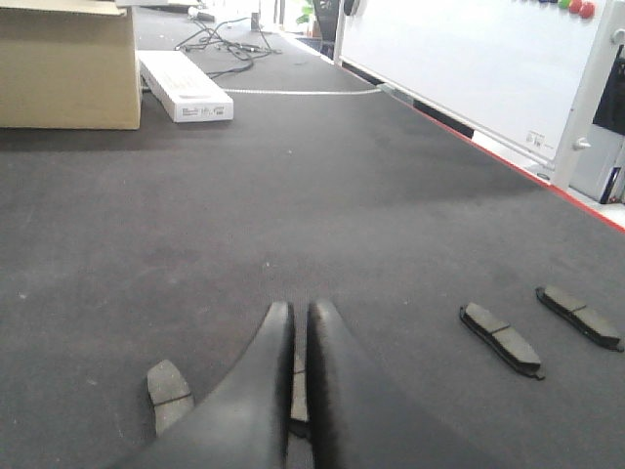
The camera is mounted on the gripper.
distance camera the spot at pixel (393,393)
(a) 2 inches
(b) 3 inches
-> b
Checking: how far is the spot at pixel (154,79) from my camera right now?
(a) 84 inches
(b) 49 inches
-> b
Check which of the spot at pixel (605,258) and the spot at pixel (54,302) is farther from the camera.
(a) the spot at pixel (54,302)
(b) the spot at pixel (605,258)
-> b
How distant is the spot at pixel (596,418) from the spot at pixel (54,302)?
(a) 22 inches
(b) 10 inches
-> a
What's the depth of the spot at pixel (78,105) in this frame?
(a) 75 inches
(b) 38 inches
-> b
Looking at this photo, is the spot at pixel (596,418) or the spot at pixel (149,267) farther from where the picture was taken?
(a) the spot at pixel (596,418)
(b) the spot at pixel (149,267)
-> b
Any idea how far the spot at pixel (78,105) is from the spot at pixel (393,393)?
(a) 20 inches
(b) 40 inches
-> b
